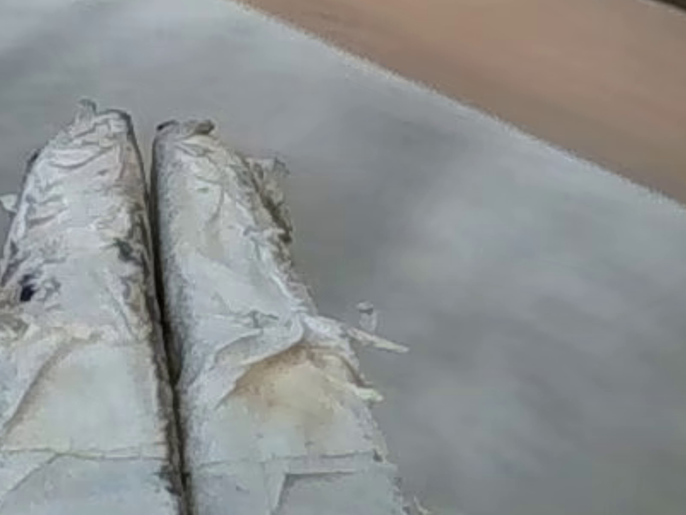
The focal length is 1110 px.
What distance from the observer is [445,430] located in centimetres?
93.7

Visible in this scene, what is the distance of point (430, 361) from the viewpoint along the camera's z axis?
0.98 metres

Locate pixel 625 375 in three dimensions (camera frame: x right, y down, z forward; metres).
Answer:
(0.219, 0.096, 1.002)

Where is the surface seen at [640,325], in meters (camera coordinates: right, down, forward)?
(0.240, 0.058, 1.044)

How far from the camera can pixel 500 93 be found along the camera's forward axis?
125.3cm

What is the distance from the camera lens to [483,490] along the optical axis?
90.4 centimetres

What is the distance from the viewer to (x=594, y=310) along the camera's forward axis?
1050 millimetres

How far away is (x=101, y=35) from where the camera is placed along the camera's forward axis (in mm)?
1261

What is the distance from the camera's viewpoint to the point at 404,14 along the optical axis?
134.0 centimetres

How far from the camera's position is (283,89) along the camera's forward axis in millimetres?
1219

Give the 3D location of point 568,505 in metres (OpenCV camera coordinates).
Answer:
(0.158, 0.186, 0.906)

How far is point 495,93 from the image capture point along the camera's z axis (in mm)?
1252
